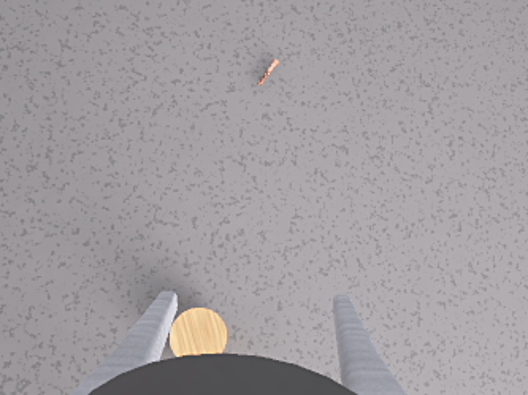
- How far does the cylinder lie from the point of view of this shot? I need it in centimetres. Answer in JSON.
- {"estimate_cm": 32.9}
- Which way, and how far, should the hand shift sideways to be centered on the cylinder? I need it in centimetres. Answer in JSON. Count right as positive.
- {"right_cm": -4.8}
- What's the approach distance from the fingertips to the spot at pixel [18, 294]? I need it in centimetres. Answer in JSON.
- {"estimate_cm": 14.9}
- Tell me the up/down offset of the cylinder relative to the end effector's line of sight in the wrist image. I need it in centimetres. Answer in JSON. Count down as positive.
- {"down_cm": 11.0}
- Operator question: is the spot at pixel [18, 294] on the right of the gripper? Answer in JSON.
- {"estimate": false}
